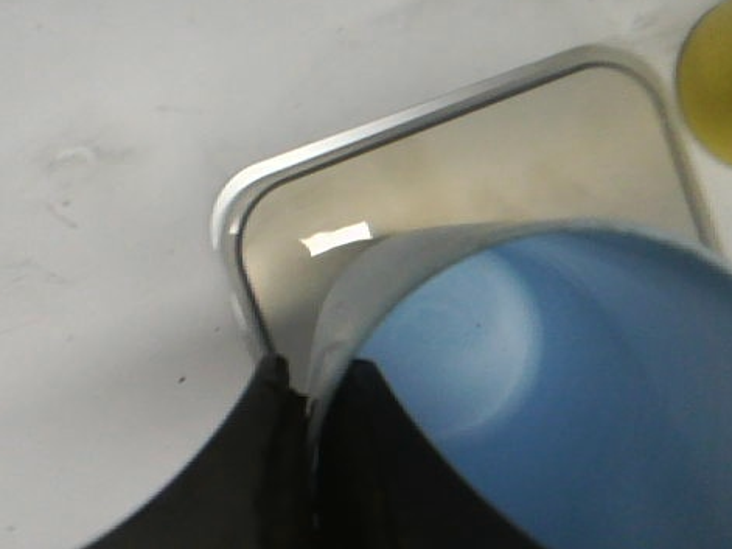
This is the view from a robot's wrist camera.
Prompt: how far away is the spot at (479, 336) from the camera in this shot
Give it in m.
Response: approximately 0.202 meters

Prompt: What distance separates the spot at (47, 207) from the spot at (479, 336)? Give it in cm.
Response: approximately 14.5 centimeters

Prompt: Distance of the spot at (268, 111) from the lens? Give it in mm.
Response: approximately 253 millimeters

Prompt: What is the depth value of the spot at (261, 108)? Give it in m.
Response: approximately 0.253 meters

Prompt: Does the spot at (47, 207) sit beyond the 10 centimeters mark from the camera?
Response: yes

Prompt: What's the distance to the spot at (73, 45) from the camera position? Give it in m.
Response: approximately 0.245 meters

